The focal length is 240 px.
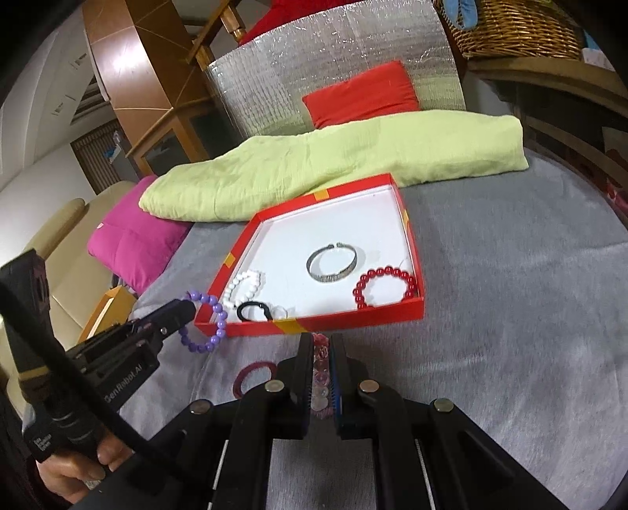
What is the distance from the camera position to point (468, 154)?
0.30 metres

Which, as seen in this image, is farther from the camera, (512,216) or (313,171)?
(313,171)

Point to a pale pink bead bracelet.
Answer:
[320, 377]

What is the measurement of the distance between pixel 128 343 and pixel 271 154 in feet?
1.67

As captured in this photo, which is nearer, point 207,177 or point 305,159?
point 305,159

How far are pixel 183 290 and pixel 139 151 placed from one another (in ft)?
3.19

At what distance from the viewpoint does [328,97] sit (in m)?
0.72

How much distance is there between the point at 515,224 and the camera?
22.9 cm

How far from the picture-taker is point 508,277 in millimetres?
190

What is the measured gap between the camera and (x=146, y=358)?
0.11 m

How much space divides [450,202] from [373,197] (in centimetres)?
12.5

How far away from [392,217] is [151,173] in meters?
1.20

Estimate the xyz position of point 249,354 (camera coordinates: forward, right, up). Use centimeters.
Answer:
(24.4, -7.5, -8.4)

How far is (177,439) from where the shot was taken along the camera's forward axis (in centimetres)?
4.8

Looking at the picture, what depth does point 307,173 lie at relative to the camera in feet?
1.37

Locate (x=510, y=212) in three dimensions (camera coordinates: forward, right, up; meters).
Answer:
(0.247, 0.265, 0.089)

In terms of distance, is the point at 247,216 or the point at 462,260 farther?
the point at 247,216

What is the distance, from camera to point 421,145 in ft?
1.11
